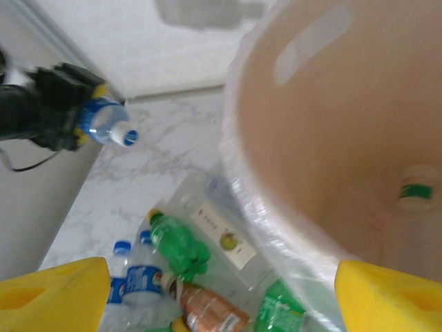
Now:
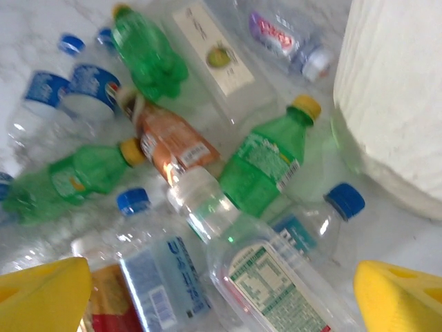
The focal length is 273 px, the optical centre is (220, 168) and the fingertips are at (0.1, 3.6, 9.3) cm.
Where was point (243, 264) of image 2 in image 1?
out of view
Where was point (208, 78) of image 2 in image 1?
[225, 258]
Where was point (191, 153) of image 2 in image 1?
[226, 325]
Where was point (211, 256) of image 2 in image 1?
out of view
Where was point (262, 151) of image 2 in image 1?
[277, 312]
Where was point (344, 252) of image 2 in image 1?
out of view
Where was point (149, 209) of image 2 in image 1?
out of view
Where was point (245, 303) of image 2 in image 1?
out of view
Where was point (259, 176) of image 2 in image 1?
out of view
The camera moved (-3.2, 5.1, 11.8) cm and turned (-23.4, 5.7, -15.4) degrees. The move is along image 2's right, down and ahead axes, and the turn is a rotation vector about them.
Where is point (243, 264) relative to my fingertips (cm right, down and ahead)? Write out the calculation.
Same point in image 1: out of view, so can't triangulate
Estimated depth ≈ 17.5 cm
Right of the camera = (x - centre x) * depth / focal length = (243 - 220) * 17.5 / 273 = 1.5 cm
Down from the camera = (y - centre y) * depth / focal length = (264 - 168) * 17.5 / 273 = 6.2 cm
From the fingertips = (right, down, depth) - fingertips = (1.5, 6.2, 17.5) - (0.1, 3.6, 9.3) = (1.4, 2.6, 8.2) cm
Between the fingers? no
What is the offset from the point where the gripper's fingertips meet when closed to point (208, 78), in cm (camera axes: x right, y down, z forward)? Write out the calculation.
Same point in image 1: (225, 258)
Lens distortion: small
With the camera's turn undone = (225, 258) rotated by (23.4, -5.7, 15.4) degrees = (190, 139)
Parallax in y = 139 - 78 = 61 px
Pixels from centre = 139 - 168 = -29 px
Depth = (focal length * move down - pixels from centre * move ahead) / parallax = (273 * 5.1 - (-29) * 11.8) / 61 = (1392.3 - (-342.2)) / 61 = 1734.5 / 61 = 28.4 cm
Right of the camera = (x - centre x) * depth / focal length = (208 - 220) * 28.4 / 273 = -1.2 cm
Down from the camera = (y - centre y) * depth / focal length = (78 - 168) * 28.4 / 273 = -9.4 cm
From the fingertips = (right, down, depth) - fingertips = (-1.2, -9.4, 28.4) - (0.1, 3.6, 9.3) = (-1.3, -13.0, 19.1) cm
Between the fingers? no
